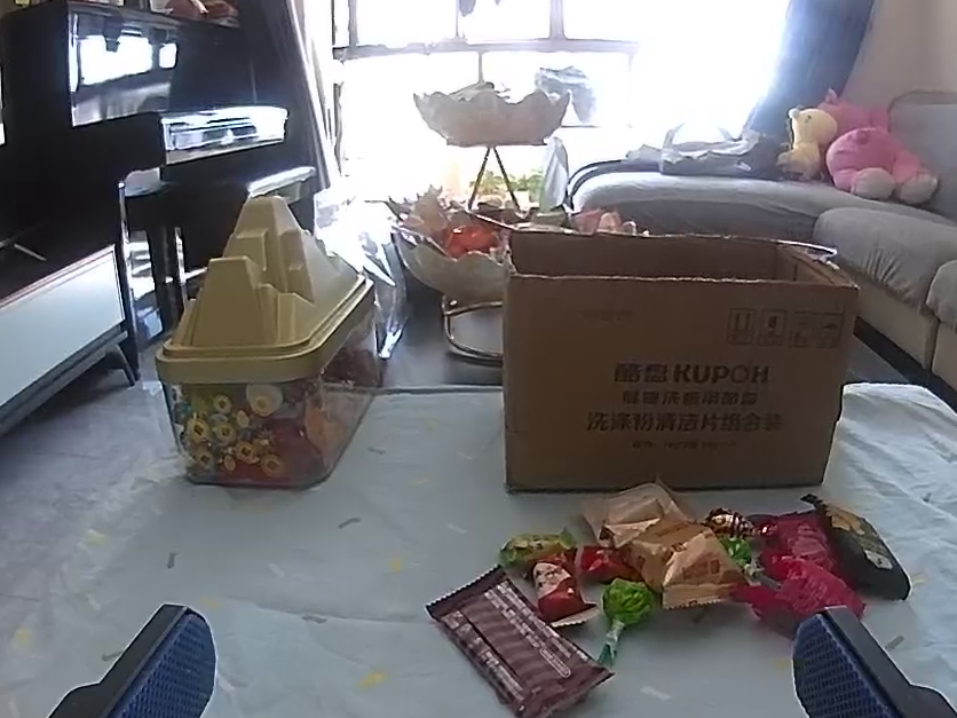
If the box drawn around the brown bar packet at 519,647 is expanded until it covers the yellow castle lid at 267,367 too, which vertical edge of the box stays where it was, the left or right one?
right
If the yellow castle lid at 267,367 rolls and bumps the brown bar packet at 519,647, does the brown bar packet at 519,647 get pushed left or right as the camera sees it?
right
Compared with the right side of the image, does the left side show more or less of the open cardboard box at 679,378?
less
